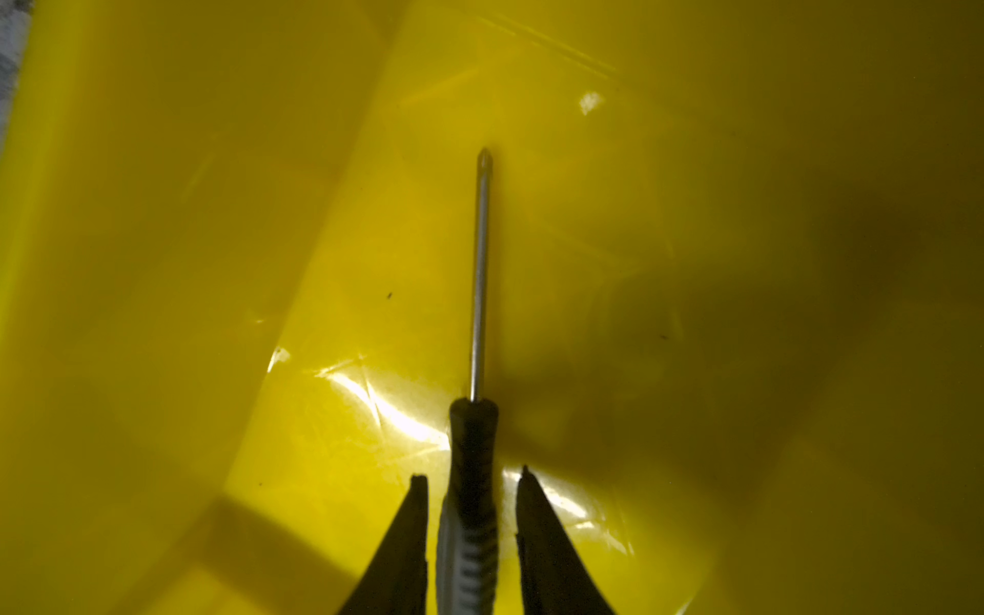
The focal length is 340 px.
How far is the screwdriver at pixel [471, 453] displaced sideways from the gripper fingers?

3 millimeters to the left, approximately.

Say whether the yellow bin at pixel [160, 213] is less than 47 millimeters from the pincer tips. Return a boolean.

False

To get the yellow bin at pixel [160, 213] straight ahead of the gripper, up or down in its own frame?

The gripper should go up.

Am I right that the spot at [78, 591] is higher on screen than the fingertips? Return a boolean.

False.

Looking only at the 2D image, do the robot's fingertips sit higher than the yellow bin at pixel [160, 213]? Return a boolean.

False.

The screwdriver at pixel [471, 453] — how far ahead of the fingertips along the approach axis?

About 11 millimeters along the axis.

